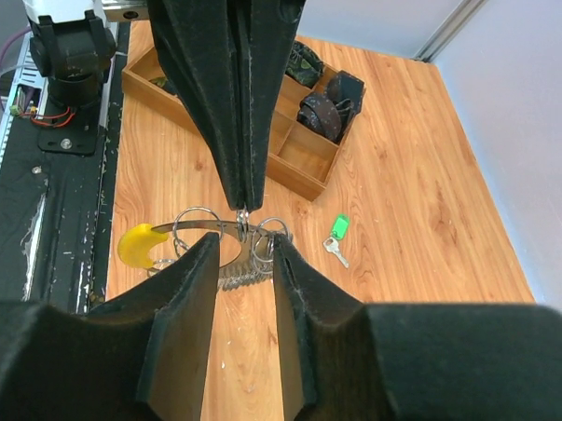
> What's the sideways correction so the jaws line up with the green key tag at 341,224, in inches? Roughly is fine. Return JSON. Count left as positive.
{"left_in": -5}
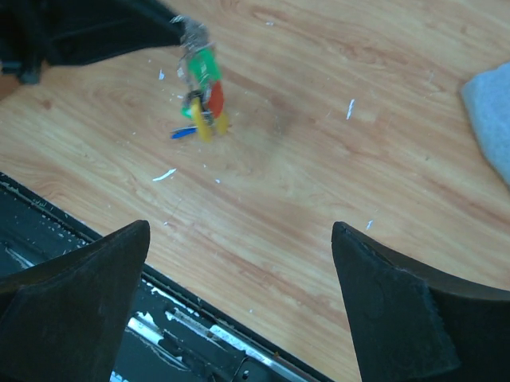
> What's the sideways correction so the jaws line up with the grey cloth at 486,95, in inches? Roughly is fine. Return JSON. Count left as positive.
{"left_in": -10}
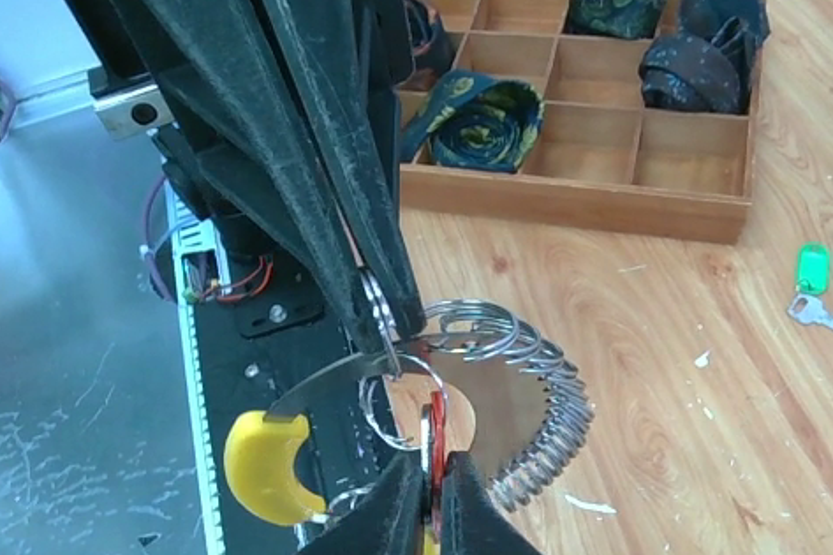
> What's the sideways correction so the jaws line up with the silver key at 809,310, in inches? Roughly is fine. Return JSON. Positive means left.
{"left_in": -10}
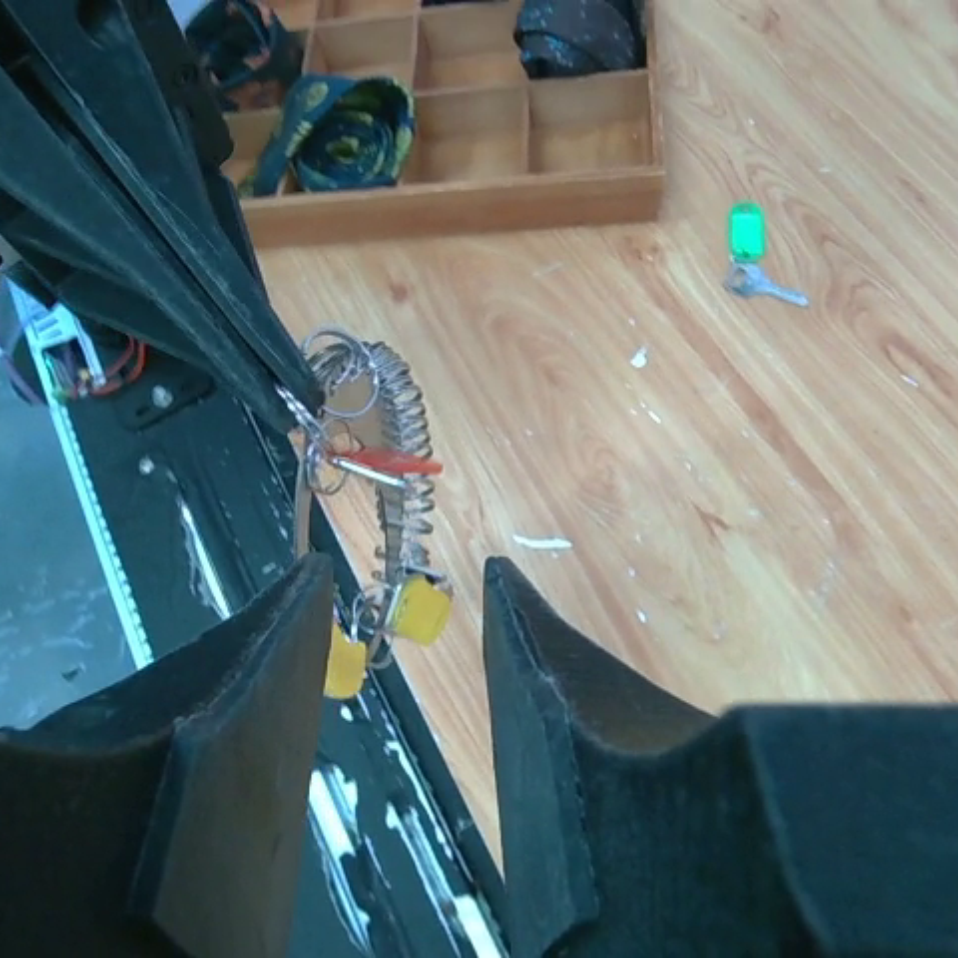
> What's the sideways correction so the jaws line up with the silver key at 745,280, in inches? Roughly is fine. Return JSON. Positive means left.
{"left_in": -8}
